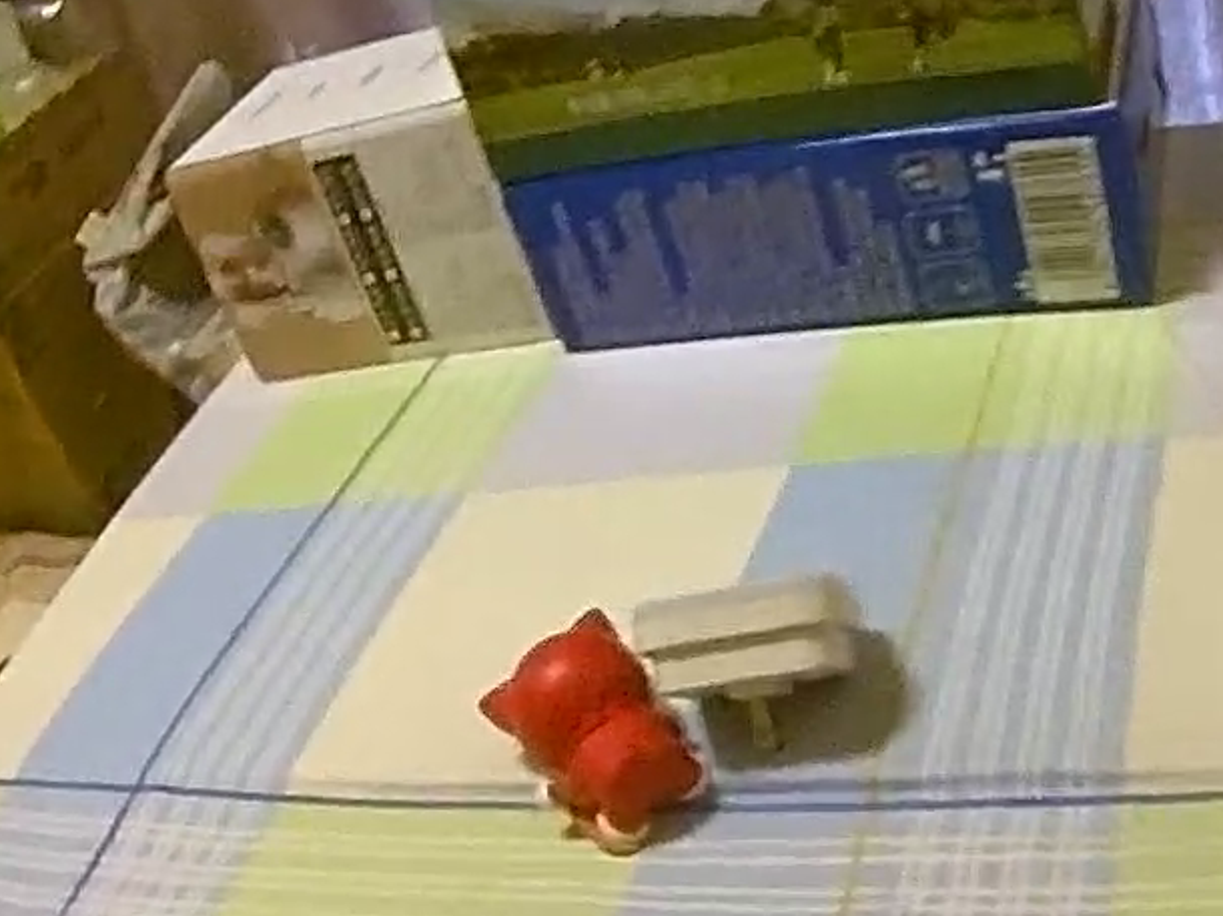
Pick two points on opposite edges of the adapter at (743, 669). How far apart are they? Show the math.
Actual span ≈ 5.8 cm
Endpoints: (657, 684), (854, 650)
Span in pixels = √((854 − 657)² + (684 − 650)²) = 200 px
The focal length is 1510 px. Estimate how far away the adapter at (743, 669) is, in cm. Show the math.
Distance from the camera = focal length × actual span ÷ span in pixels = 1510 × 5.8 ÷ 200 = 43.8 cm
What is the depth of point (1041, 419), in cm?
55.2
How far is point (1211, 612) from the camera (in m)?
0.453
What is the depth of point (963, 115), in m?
0.563
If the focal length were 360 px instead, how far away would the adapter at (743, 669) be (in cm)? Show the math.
Distance from the camera = focal length × actual span ÷ span in pixels = 360 × 5.8 ÷ 200 = 10.4 cm
